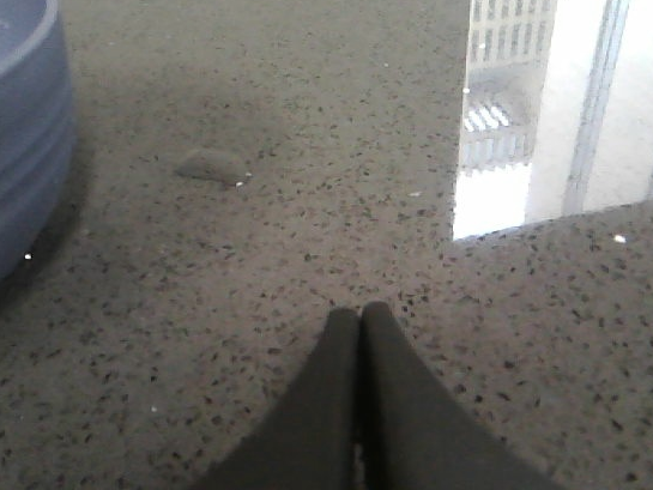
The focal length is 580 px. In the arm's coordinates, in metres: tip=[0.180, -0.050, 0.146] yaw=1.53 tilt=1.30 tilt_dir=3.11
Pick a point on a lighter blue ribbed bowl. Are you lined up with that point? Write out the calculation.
Lighter blue ribbed bowl: at (12, 131)
Spot straight below the gripper: (377, 443)
Offset right in the image ≈ -0.079 m
Offset up in the image ≈ 0.044 m
Image right, in the arm's axes = (cos(yaw), sin(yaw)) = (cos(1.53), sin(1.53)) = (0.041, 0.999)
Image up, in the arm's axes = (-sin(yaw), cos(yaw)) = (-0.999, 0.041)
Move = offset right * image right + offset up * image up = -0.079 * (0.041, 0.999) + 0.044 * (-0.999, 0.041) = (-0.047, -0.077) m
New position = tip + move = (0.180, -0.050) + (-0.047, -0.077) = (0.133, -0.127) m
Distance to move = sqrt((-0.047)^2 + (-0.077)^2) = 0.090 m
Lined up (within 0.02 m)? 0.090 >= 0.02, so no
